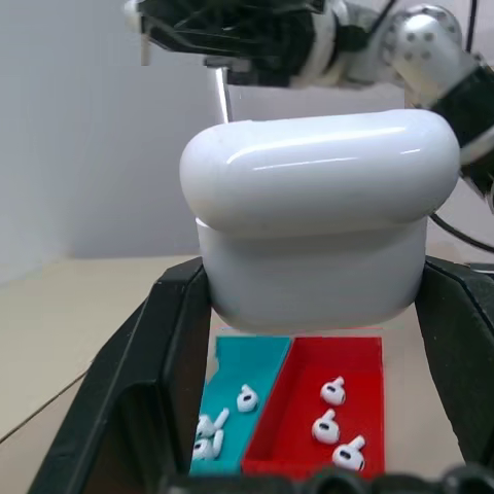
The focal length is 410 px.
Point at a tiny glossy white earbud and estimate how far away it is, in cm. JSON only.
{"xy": [248, 400], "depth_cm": 28.6}
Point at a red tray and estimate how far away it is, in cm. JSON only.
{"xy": [283, 448], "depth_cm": 25.2}
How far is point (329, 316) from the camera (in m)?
0.09
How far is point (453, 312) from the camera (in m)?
0.08
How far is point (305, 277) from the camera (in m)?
0.09
